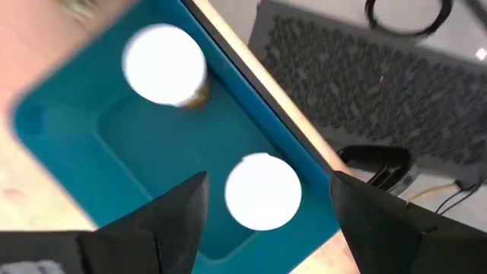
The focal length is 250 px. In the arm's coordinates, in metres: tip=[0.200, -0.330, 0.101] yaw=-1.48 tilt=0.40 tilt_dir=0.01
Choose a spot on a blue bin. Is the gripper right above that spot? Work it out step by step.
Blue bin: at (76, 144)
Where the gripper would land: (262, 173)
Error right in the image ~ -0.132 m
Error up in the image ~ 0.016 m
Image right, in the arm's axes = (cos(yaw), sin(yaw)) = (cos(-1.48), sin(-1.48)) = (0.091, -0.996)
Image up, in the arm's axes = (-sin(yaw), cos(yaw)) = (0.996, 0.091)
Move = error right * image right + error up * image up = -0.132 * (0.091, -0.996) + 0.016 * (0.996, 0.091) = (0.004, 0.133) m
Target = tip + move = (0.200, -0.330) + (0.004, 0.133) = (0.204, -0.197) m
Distance to move = sqrt(0.004**2 + 0.133**2) = 0.133 m
Lined up (within 0.02 m)? 0.133 >= 0.02, so no
